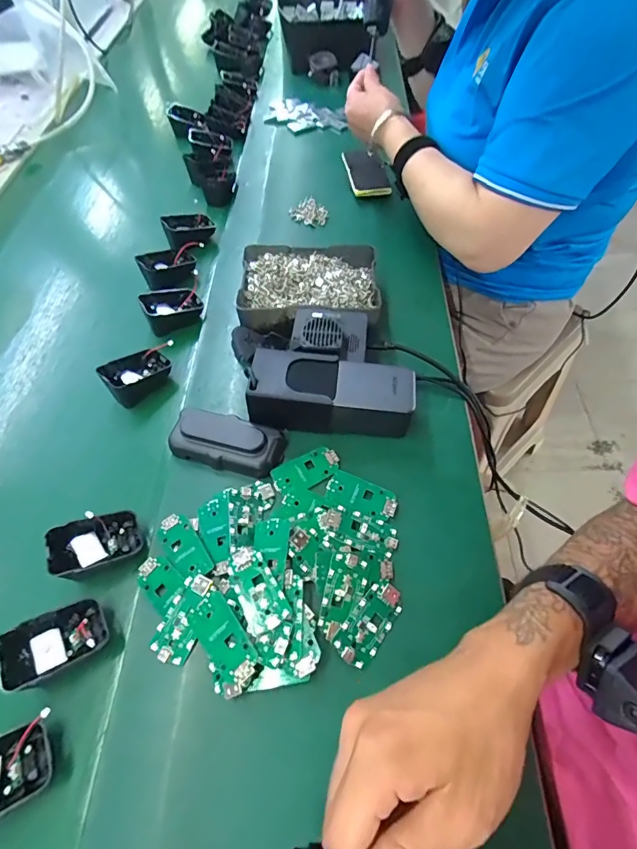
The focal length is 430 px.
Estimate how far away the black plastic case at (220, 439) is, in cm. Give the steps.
Edges: (174, 426), (282, 459)
Real span ≈ 10.8 cm
Apparent span = sqrt((282 - 174)^2 + (459 - 426)^2) = 113 px
Depth = focal length * real span / apparent span = 430 * 10.8 / 113 = 41.1 cm
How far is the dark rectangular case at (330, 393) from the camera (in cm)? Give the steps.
Edges: (247, 387), (415, 402)
Real span ≈ 16.3 cm
Apparent span = sqrt((415 - 247)^2 + (402 - 387)^2) = 169 px
Depth = focal length * real span / apparent span = 430 * 16.3 / 169 = 41.5 cm
